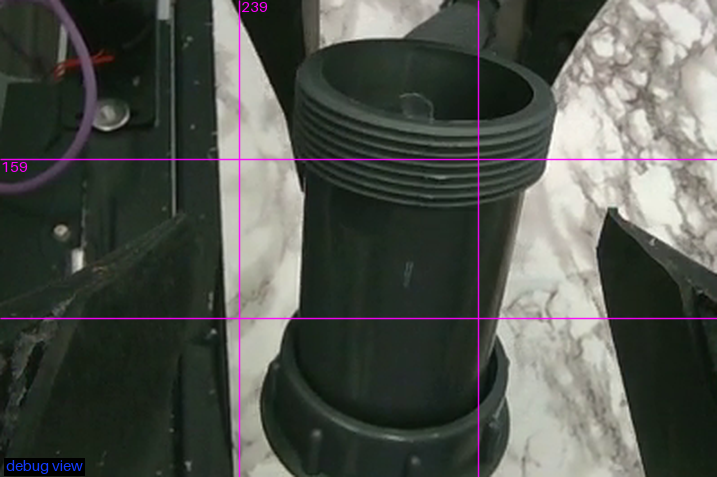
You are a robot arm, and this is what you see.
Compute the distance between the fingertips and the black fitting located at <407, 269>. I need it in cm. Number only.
0.7
